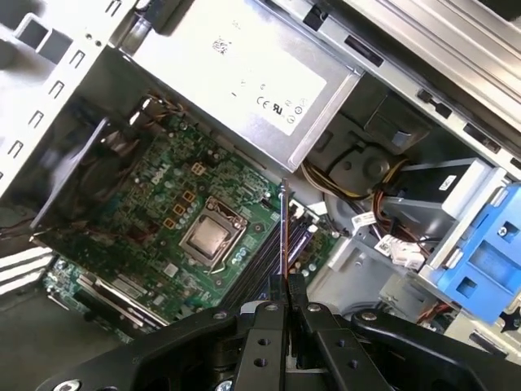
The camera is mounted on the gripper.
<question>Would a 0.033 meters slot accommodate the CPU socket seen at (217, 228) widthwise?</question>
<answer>No.</answer>
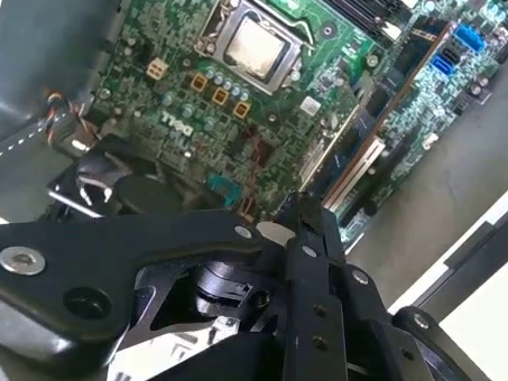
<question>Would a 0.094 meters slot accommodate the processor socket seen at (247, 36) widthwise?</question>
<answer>Yes.</answer>
